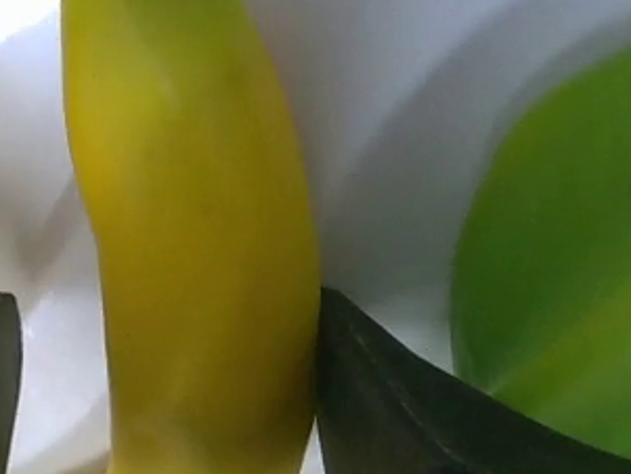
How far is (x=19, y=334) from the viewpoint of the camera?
0.14 m

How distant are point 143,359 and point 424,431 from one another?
4.8 cm

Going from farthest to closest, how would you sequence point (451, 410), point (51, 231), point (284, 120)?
point (51, 231) > point (284, 120) > point (451, 410)

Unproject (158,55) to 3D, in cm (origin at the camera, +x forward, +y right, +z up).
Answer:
(10.1, -2.0, 2.3)

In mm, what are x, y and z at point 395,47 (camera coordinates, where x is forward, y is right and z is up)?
(124, 12, 28)

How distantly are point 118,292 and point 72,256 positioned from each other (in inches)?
1.48

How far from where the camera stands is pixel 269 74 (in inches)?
4.46

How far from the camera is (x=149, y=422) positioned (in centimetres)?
12.2

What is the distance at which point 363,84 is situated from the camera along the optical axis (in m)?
0.13

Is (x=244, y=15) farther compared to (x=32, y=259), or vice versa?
(x=32, y=259)

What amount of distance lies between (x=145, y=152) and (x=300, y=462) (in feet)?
0.21

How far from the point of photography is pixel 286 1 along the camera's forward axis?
0.12 metres

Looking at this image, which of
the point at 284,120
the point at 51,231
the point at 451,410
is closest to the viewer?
the point at 451,410

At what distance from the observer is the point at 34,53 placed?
0.421 ft

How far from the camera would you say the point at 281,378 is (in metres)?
0.12

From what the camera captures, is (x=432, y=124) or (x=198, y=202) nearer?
(x=198, y=202)

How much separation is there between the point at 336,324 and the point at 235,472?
0.03m

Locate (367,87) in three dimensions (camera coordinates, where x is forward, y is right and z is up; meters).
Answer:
(0.128, 0.008, 0.023)

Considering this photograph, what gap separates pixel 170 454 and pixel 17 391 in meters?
0.03

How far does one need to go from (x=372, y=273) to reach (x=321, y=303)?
1.4 centimetres

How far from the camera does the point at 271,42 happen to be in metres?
0.12

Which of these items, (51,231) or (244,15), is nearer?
(244,15)

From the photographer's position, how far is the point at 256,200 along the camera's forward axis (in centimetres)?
11.1
